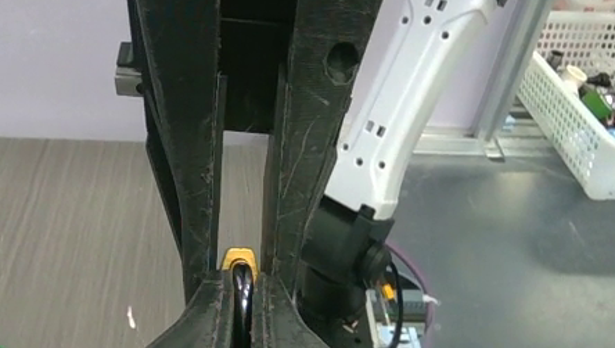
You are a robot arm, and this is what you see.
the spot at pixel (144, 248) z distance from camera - 25.1 inches
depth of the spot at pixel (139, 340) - 21.7 inches
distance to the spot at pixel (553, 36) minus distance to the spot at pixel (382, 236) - 18.0 inches
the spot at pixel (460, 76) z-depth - 32.3 inches
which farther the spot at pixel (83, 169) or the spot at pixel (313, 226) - The spot at pixel (83, 169)
